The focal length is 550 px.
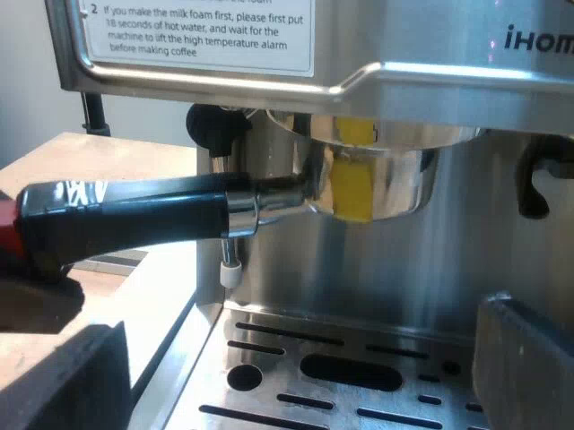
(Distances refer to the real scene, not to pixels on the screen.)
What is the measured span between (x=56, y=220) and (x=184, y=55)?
0.248 ft

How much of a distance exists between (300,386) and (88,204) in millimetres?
157

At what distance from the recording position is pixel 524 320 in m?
0.094

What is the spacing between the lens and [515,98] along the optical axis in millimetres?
151

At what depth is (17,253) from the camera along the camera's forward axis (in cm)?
19.4

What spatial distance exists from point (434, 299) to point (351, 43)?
0.205 m

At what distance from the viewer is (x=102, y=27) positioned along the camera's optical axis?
0.164m

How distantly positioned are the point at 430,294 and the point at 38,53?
1.243 metres

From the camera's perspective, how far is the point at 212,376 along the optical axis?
0.299m

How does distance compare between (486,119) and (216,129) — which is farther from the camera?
(216,129)

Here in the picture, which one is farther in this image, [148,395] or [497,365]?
[148,395]

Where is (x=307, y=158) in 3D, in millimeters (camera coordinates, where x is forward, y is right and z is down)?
(224, 5, -27)

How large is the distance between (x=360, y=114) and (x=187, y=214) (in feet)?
0.273

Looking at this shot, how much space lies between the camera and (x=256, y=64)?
0.527 feet

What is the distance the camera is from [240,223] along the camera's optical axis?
0.221 metres

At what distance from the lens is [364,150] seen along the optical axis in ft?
0.677

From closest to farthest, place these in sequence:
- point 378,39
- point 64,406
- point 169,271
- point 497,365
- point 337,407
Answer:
point 64,406
point 497,365
point 378,39
point 337,407
point 169,271

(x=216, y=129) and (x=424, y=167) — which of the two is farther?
(x=216, y=129)

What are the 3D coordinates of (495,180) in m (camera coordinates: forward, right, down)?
(0.283, 0.103, -0.023)

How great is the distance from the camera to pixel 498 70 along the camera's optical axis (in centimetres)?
14.8

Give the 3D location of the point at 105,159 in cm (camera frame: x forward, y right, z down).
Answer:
(68.3, -23.5, -8.2)

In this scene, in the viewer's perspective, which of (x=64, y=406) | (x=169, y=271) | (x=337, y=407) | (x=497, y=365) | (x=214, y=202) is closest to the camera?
(x=64, y=406)

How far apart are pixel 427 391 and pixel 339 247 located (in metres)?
0.091
